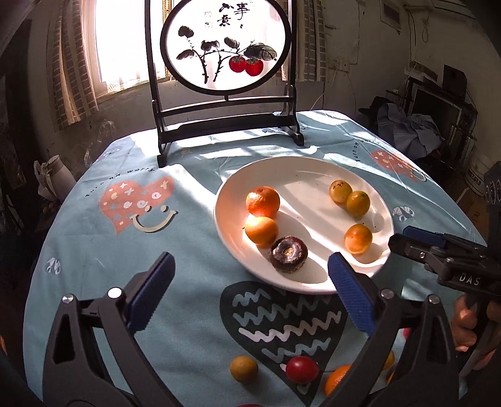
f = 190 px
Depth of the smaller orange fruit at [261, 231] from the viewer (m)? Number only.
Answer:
0.215
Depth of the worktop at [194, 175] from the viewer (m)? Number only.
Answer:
0.356
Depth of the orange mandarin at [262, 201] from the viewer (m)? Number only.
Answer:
0.243
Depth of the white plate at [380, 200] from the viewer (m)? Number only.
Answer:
0.255
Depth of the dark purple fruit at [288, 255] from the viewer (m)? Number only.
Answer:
0.198
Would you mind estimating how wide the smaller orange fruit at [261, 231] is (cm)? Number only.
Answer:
4.0
